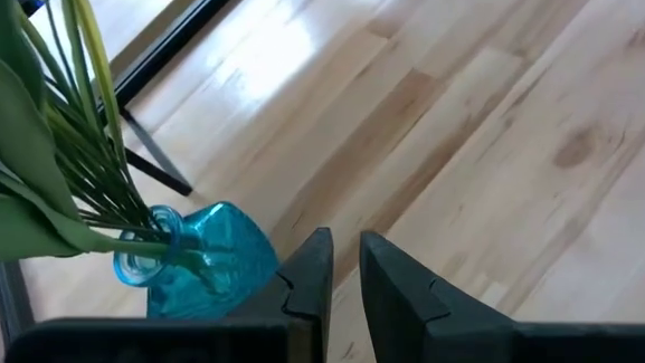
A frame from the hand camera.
### Looking at this photo, is the blue vase seen at 208,261 or the point at 521,8 farther from where the picture was taken?
the point at 521,8

### Give the depth of the point at 582,180 relative to the camera. Measure in cm.
24.2cm

### Find the difference in distance from the camera, the point at 224,117 versus the point at 451,267. Measure in cm.
15.7cm

